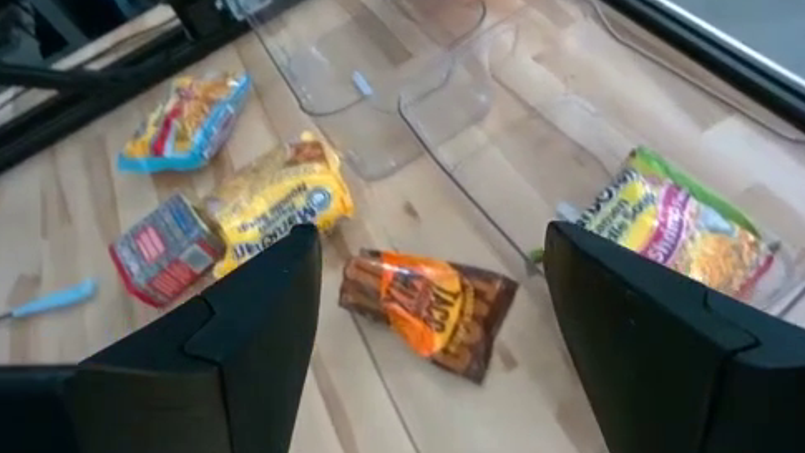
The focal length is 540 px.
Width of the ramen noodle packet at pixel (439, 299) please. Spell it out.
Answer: six centimetres
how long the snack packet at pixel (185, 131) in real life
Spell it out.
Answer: thirteen centimetres
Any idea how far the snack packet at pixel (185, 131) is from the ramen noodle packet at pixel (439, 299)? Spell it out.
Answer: thirty-two centimetres
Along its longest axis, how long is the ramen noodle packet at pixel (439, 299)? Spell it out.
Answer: twelve centimetres
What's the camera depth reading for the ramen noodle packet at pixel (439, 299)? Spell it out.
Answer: thirty-nine centimetres
